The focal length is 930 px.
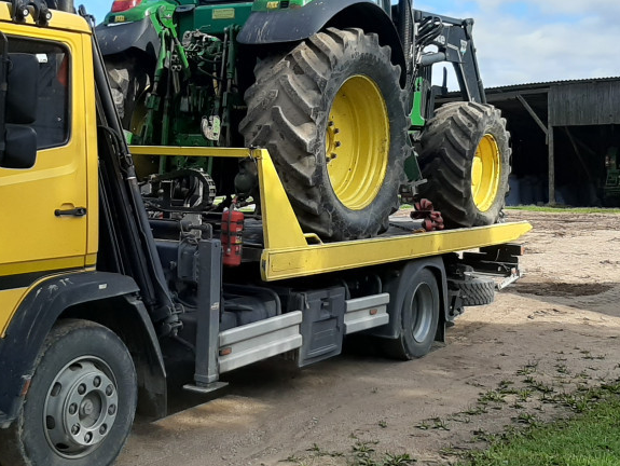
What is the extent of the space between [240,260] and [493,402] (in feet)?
7.59

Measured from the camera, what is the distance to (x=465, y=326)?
1037cm

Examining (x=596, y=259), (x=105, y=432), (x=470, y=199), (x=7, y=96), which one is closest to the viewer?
(x=7, y=96)

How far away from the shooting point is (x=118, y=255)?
5267 millimetres

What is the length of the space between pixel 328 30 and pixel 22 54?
2841mm

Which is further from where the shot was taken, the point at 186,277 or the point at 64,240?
the point at 186,277

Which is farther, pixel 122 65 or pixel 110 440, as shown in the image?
pixel 122 65

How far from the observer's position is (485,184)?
997 centimetres

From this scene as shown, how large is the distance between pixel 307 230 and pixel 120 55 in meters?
1.85

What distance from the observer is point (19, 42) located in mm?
4546

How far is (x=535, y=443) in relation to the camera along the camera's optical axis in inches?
229

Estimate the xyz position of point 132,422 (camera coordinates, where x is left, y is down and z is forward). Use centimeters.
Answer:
(99, 105, 516)

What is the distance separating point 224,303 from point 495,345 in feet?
12.9

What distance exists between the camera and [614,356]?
28.7 feet

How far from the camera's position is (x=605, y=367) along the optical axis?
27.2 ft

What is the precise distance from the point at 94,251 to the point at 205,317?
864 millimetres

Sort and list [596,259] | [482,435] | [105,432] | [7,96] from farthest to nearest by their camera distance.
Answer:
[596,259] > [482,435] > [105,432] > [7,96]

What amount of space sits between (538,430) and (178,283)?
8.06 feet

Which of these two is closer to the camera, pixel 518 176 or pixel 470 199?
pixel 470 199

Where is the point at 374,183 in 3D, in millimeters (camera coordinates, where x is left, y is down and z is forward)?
(-499, -391, 7390)

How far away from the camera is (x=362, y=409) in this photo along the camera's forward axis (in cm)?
680

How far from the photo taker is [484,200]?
9.91 metres

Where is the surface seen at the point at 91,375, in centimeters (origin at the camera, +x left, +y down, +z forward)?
(115, 75, 487)
